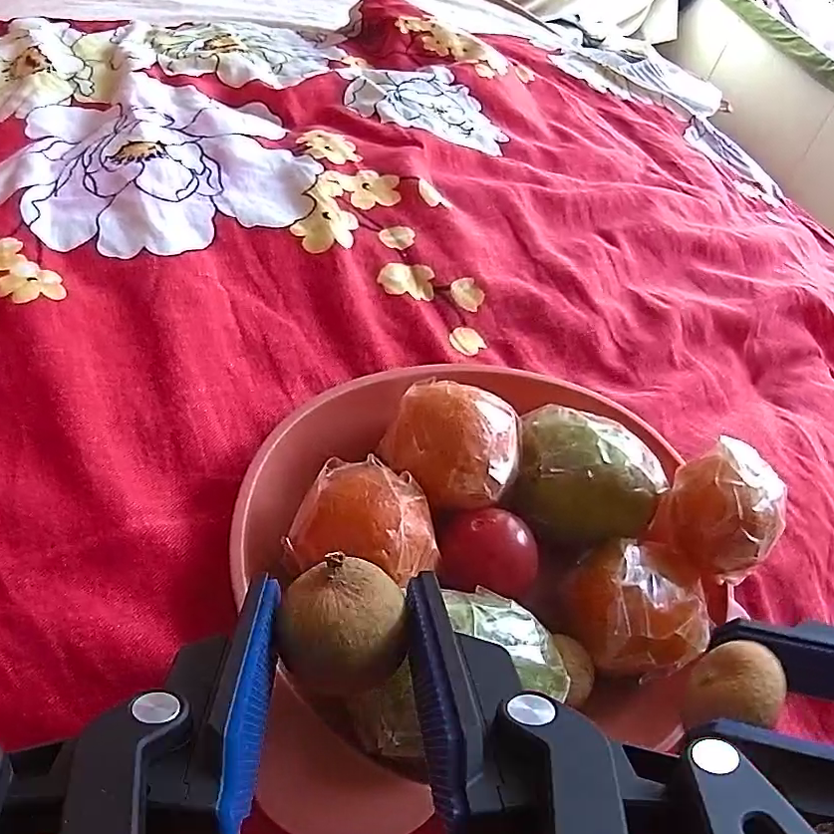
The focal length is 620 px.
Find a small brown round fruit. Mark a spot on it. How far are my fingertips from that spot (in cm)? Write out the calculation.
Where the fingertips would meet: at (337, 609), depth ≈ 13.1 cm
Small brown round fruit: at (342, 613), depth ≈ 10.6 cm
Ahead = object depth - fingertip depth = 10.6 - 13.1 = -2.5 cm
Right of the fingertips ≈ 0.1 cm
Down from the fingertips ≈ -0.6 cm
Total distance = sqrt(ahead^2 + right^2 + down^2) = sqrt((-2.5)^2 + 0.1^2 + (-0.6)^2) = 2.6 cm
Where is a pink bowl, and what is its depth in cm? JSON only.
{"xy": [320, 788], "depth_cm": 12.0}
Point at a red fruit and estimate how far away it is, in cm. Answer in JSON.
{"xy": [486, 550], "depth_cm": 15.9}
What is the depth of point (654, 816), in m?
0.062
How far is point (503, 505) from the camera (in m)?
0.172
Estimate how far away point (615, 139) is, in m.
0.395
